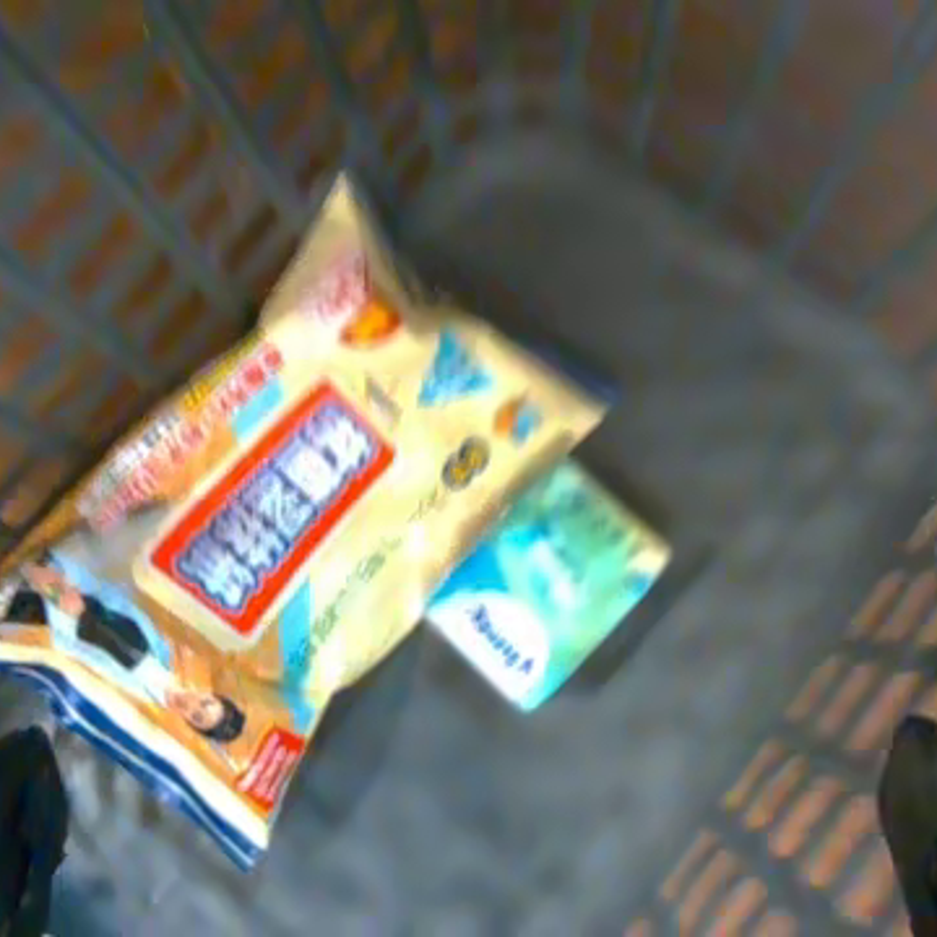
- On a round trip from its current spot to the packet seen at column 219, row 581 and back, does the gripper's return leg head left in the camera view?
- No
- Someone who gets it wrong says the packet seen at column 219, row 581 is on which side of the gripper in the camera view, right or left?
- Right
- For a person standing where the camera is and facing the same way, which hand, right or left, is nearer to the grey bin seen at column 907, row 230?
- Right
